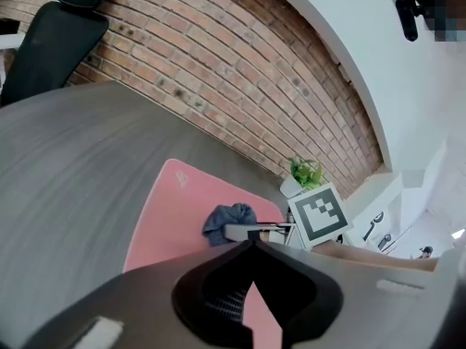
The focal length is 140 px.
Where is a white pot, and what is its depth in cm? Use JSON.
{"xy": [290, 187], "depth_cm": 65.1}
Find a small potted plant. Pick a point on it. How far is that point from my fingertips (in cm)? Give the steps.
Where the fingertips would meet: pixel (262, 238), depth ≈ 11.0 cm
Small potted plant: pixel (304, 176), depth ≈ 65.0 cm
Forward = object depth - fingertip depth = 65.0 - 11.0 = 54.0 cm
Right of the fingertips ≈ 24.5 cm
Down from the fingertips ≈ -4.5 cm
Total distance = √(forward² + right² + down²) = √(54.0² + 24.5² + (-4.5)²) = 59.5 cm
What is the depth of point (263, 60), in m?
0.489
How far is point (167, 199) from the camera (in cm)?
23.6
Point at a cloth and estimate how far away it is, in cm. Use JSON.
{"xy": [239, 214], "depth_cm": 23.3}
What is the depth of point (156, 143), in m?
0.325
